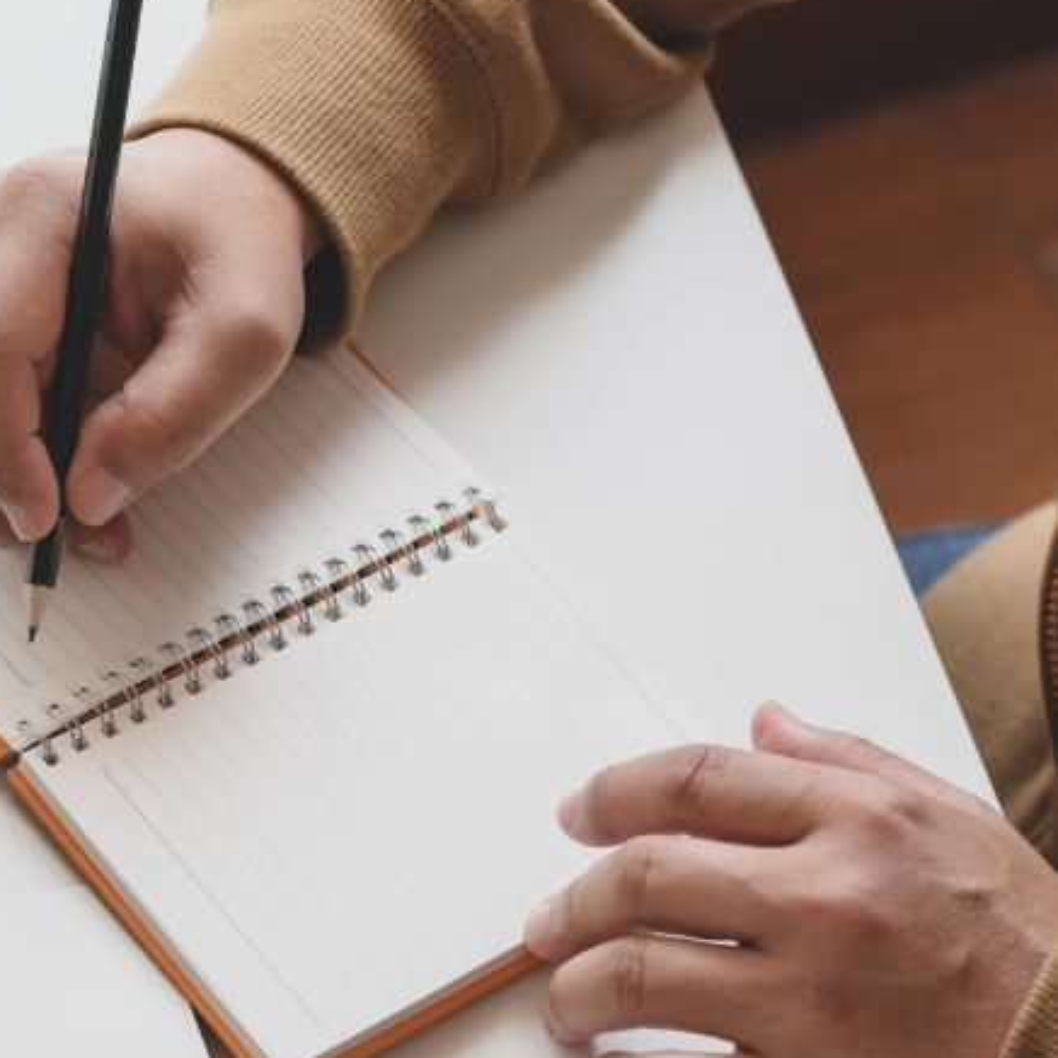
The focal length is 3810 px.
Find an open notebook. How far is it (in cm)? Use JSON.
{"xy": [272, 703], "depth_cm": 107.8}
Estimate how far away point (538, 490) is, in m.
1.130
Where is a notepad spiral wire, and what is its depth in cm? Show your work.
Position in the image: (262, 623)
Opposite edges: (15, 749), (495, 502)
Apparent size = √((495 − 15)² + (749 − 502)²) = 540 px
Real size ≈ 15.4 cm
Depth = focal length × real size / apparent size = 3810 × 15.4 / 540 = 108.7 cm
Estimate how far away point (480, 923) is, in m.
1.045
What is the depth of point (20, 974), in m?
1.041
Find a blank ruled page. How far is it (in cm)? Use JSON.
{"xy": [177, 558], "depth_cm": 110.5}
